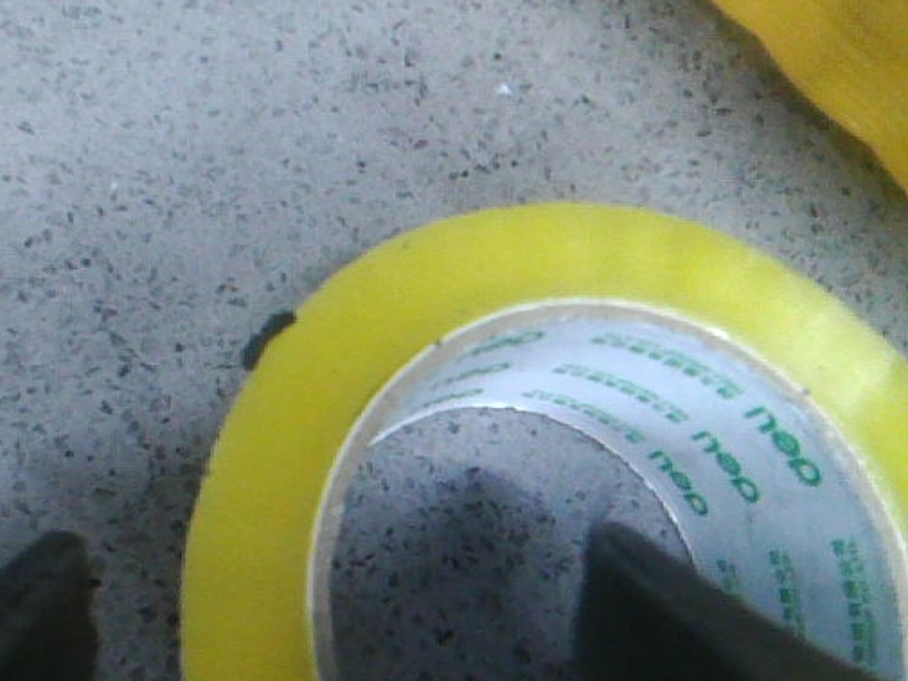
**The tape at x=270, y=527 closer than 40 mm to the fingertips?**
yes

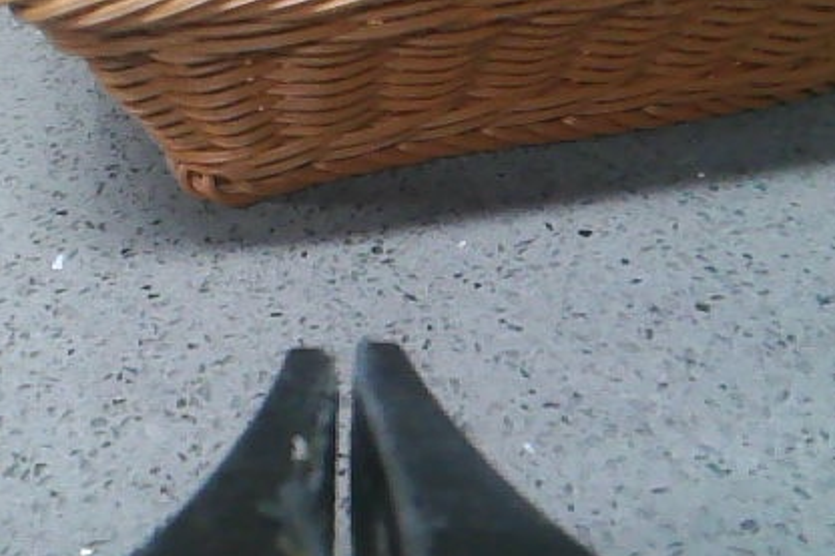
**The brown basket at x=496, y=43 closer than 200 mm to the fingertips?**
yes

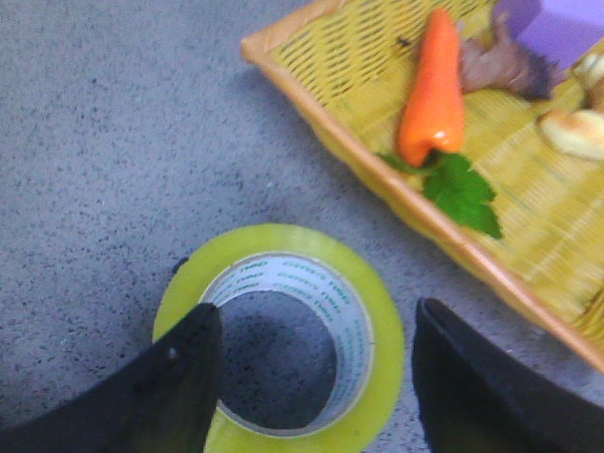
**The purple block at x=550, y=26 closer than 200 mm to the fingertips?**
no

